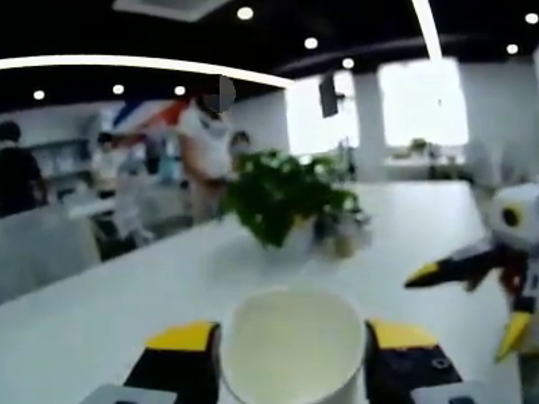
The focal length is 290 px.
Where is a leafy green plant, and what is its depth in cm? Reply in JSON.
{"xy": [276, 193], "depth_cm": 71.2}
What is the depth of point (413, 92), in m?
4.69
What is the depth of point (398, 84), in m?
4.80
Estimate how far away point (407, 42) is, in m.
3.77
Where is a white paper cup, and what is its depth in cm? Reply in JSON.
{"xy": [291, 349], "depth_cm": 9.7}
